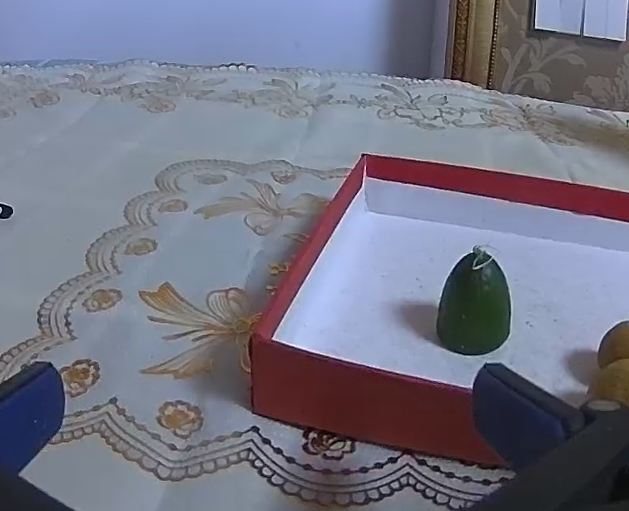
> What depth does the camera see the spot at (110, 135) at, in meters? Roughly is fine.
approximately 0.47 m
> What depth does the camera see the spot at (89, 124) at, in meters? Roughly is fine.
approximately 0.49 m
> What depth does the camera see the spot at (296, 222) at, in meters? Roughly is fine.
approximately 0.34 m
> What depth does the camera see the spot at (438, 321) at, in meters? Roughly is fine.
approximately 0.25 m
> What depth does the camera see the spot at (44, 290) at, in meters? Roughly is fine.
approximately 0.27 m
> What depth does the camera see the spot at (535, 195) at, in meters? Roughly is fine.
approximately 0.33 m
